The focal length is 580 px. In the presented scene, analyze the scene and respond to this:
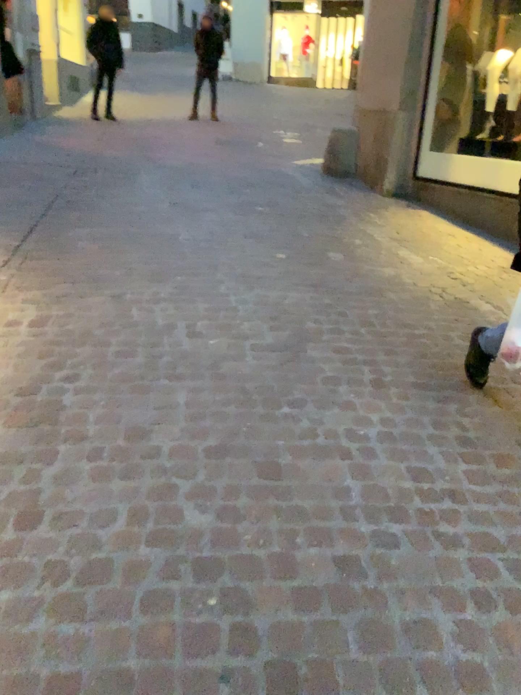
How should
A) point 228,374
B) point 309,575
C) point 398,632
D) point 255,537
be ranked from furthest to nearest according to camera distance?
point 228,374, point 255,537, point 309,575, point 398,632

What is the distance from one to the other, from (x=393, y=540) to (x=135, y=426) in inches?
39.4

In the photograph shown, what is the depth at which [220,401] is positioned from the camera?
2348mm

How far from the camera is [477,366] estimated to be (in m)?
2.65

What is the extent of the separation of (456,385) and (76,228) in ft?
10.0

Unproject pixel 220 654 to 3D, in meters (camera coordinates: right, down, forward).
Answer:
(-0.09, 0.72, 1.33)

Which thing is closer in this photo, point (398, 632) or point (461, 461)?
point (398, 632)

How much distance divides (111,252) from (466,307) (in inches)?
92.7

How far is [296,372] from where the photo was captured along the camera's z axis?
8.68 feet

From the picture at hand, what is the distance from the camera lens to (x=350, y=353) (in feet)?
9.46

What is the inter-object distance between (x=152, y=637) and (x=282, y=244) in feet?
10.9

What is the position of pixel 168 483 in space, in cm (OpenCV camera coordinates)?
(-29, 46, 186)

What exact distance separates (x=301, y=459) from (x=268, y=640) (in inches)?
29.2

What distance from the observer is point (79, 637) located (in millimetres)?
1341

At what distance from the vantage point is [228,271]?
371cm

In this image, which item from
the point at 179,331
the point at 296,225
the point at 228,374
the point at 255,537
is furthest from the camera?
the point at 296,225

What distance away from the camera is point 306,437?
2.17m

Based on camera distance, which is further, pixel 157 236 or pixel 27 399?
pixel 157 236

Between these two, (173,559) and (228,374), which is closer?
(173,559)

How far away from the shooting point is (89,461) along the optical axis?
6.39 ft

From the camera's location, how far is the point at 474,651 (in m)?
1.42

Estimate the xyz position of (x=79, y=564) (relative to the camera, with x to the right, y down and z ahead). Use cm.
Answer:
(-48, 60, 154)

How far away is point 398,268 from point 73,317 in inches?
91.5
